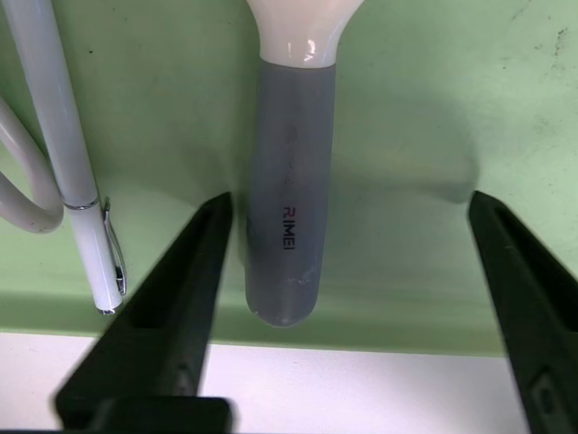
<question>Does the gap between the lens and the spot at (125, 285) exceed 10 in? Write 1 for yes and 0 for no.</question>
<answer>0</answer>
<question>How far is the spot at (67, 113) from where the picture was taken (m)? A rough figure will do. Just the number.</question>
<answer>0.10</answer>
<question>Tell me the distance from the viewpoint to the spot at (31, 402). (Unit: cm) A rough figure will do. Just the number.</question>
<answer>21</answer>
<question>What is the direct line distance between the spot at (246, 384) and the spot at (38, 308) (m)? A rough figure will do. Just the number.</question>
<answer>0.09</answer>
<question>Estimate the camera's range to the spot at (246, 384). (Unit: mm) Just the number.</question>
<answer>193</answer>
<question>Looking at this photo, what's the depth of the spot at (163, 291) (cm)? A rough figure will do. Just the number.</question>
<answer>8</answer>
